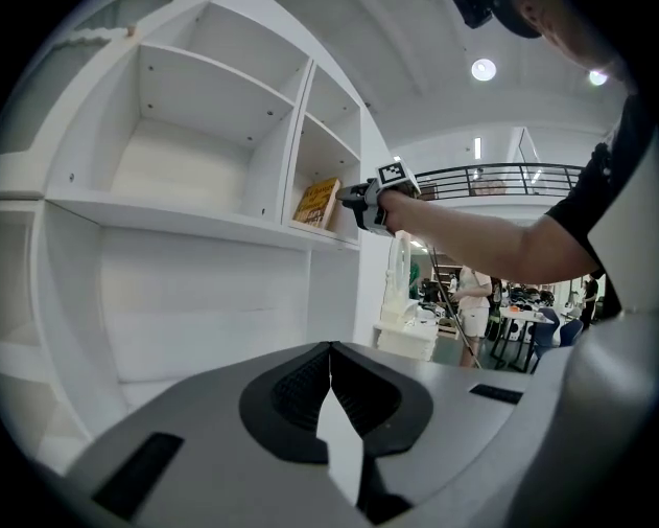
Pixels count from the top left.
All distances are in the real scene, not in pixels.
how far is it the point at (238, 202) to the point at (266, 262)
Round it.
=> 22 centimeters.
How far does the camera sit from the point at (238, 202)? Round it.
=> 44 centimeters.
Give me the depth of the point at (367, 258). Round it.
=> 103 centimeters.
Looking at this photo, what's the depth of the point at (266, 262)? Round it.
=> 53 centimeters.
